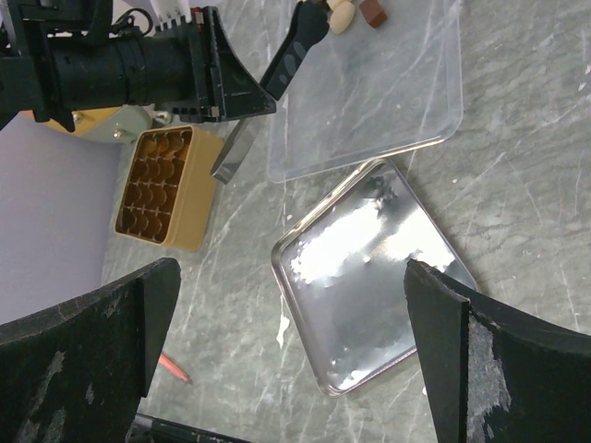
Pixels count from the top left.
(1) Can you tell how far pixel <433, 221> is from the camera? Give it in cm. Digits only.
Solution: 36.0
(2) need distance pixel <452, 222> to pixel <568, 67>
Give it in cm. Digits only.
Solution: 15.2
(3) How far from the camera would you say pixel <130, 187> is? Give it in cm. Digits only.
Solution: 68.6
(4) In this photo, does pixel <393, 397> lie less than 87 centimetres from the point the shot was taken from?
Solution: yes
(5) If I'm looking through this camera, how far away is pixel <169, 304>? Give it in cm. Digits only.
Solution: 14.1
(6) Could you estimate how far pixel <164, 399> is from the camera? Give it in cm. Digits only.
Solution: 58.0
